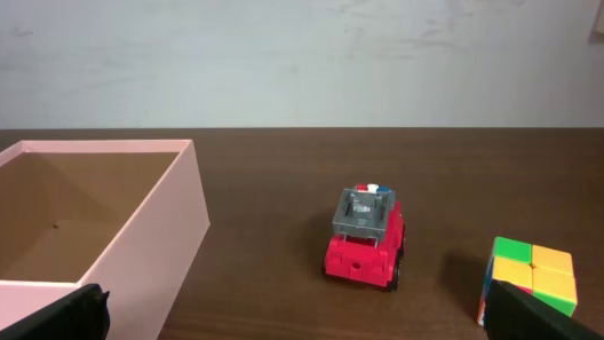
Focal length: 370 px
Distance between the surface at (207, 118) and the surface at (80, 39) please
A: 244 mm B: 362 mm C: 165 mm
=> A
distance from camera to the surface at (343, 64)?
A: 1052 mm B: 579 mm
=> B
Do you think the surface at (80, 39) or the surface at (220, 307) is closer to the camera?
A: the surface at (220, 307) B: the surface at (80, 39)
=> A
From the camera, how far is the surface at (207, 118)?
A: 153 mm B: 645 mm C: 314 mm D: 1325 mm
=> B
